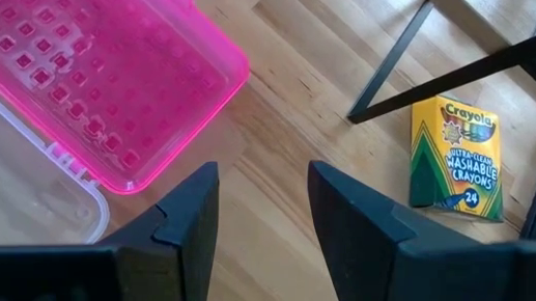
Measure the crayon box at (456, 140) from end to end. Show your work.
Actual span ≈ 9.8 cm
Edge pixels: (456, 101), (456, 212)
Span in the image = 212 - 101 = 111 px
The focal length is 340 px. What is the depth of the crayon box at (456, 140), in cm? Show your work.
Depth = focal length * actual span / span in the image = 340 * 9.8 / 111 = 30.0 cm
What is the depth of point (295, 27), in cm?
31.4
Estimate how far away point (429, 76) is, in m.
0.343
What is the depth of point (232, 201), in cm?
26.1
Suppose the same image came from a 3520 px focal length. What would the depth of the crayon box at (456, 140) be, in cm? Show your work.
Depth = focal length * actual span / span in the image = 3520 * 9.8 / 111 = 310.8 cm
